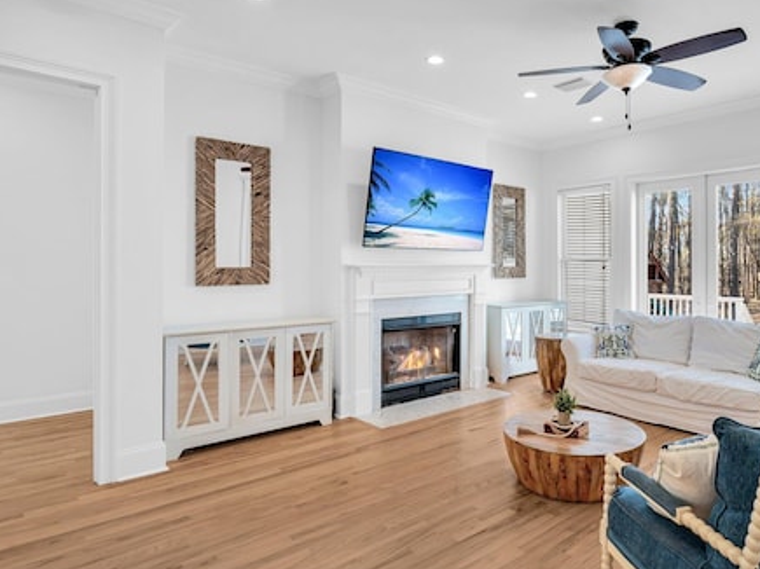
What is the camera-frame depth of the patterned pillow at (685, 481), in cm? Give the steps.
Edge pixels: (701, 435), (701, 517)
Physical span parallel to the image plane ≈ 25.9 cm
Apparent span = 517 − 435 = 82 px
Focal length ≈ 530 px
Distance = focal length × physical span ÷ apparent span = 530 × 25.9 ÷ 82 = 167.4 cm
